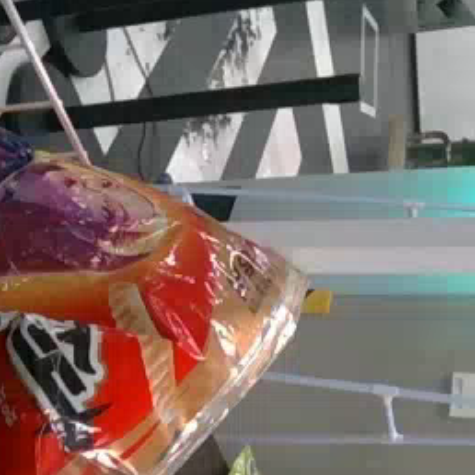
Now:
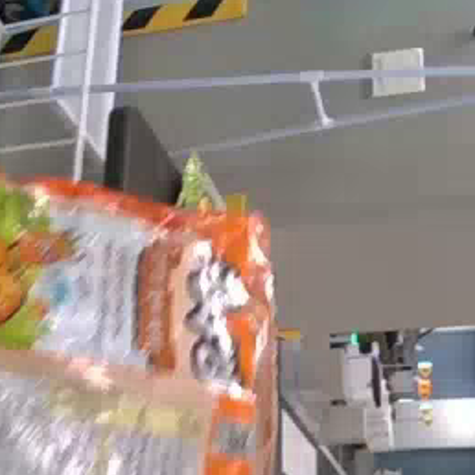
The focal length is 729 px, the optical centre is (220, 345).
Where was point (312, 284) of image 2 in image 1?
out of view
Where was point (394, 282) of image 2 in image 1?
out of view
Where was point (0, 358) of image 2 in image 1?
out of view
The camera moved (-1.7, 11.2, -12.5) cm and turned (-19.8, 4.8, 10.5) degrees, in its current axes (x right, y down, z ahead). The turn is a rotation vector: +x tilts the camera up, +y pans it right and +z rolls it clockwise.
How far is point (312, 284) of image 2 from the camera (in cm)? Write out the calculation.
Same point in image 1: out of view, so can't triangulate
Depth by eye ≈ 199.4 cm
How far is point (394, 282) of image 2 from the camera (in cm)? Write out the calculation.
Same point in image 1: out of view, so can't triangulate
Depth by eye ≈ 196.5 cm
